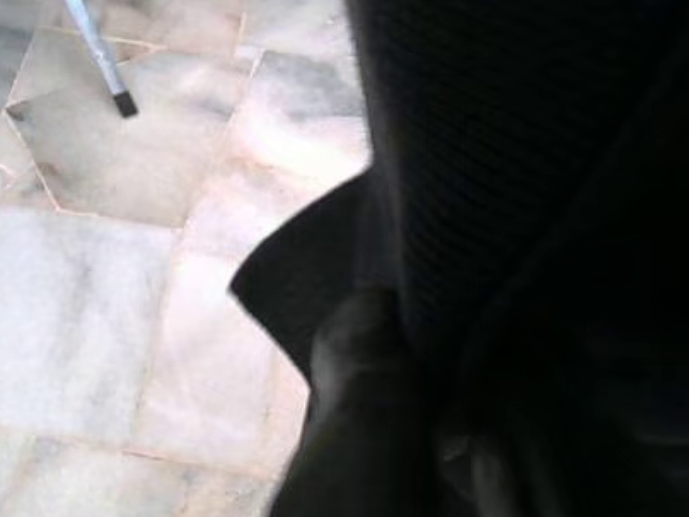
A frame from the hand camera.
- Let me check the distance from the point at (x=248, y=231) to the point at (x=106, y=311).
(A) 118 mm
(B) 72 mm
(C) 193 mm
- (C) 193 mm
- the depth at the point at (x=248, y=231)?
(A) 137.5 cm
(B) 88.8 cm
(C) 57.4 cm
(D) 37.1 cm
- (B) 88.8 cm
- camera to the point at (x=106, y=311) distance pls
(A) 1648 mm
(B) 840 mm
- (B) 840 mm
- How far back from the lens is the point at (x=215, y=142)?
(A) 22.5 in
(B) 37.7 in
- (B) 37.7 in
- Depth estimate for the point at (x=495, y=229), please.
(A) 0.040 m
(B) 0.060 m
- (B) 0.060 m
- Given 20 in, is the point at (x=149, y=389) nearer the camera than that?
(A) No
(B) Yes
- (A) No
